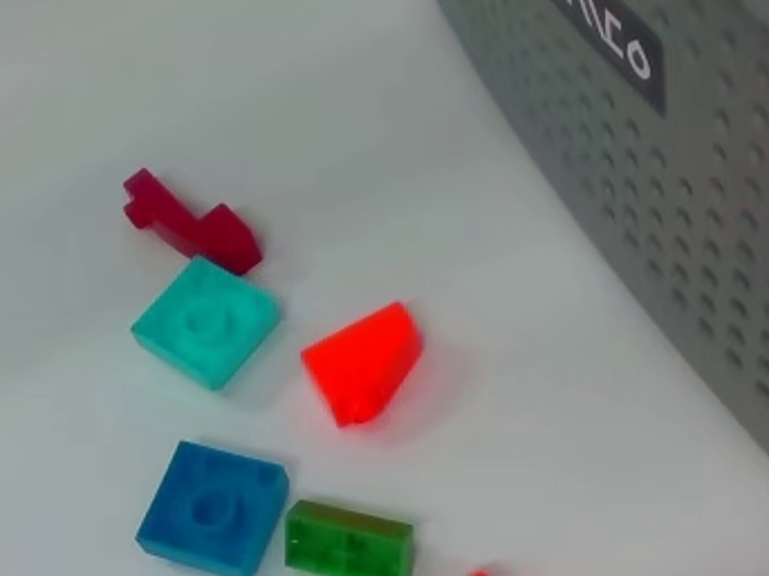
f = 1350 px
Query: Estimate the blue block near (216, 507)'s real width, not how big it looks in the image. Report lengths in cm. Reply in plain English.
Result: Maybe 3.3 centimetres.
